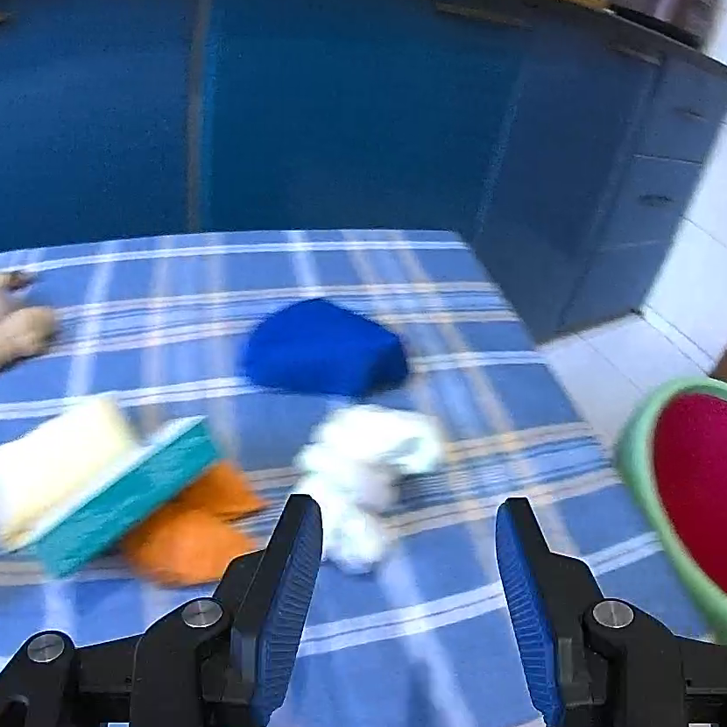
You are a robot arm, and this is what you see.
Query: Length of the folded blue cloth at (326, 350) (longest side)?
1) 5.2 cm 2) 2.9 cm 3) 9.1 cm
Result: 3
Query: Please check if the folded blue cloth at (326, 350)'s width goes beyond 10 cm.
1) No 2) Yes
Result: 1
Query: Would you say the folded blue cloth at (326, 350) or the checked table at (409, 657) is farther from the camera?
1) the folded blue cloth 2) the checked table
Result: 1
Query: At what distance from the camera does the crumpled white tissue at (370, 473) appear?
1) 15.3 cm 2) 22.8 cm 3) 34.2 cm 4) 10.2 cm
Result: 2
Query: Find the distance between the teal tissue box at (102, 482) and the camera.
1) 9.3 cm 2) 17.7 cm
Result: 2
